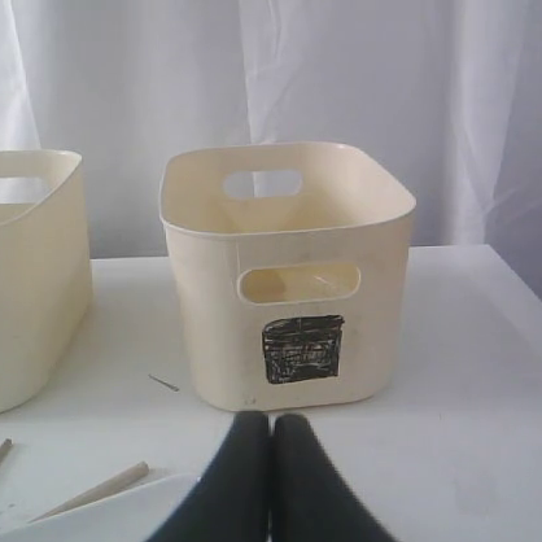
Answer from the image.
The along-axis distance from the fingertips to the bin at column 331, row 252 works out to 26 centimetres.
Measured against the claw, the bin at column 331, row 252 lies right.
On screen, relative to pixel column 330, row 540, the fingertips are higher.
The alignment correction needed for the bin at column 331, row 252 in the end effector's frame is 4 centimetres to the right and 4 centimetres down.
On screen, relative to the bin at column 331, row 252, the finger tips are lower.
